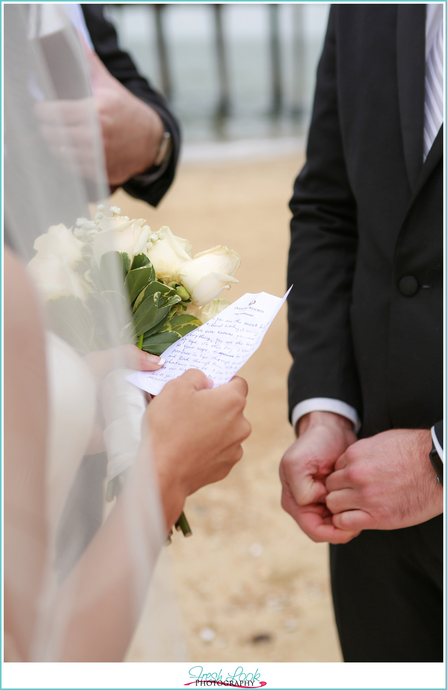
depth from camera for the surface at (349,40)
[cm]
103.1

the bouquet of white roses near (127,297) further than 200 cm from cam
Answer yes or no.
no

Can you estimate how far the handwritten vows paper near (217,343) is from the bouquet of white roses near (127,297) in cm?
10.7

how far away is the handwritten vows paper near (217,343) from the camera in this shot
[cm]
80.2

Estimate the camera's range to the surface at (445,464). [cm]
86.4

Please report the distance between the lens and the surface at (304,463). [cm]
103.1

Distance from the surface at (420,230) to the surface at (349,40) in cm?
29.4

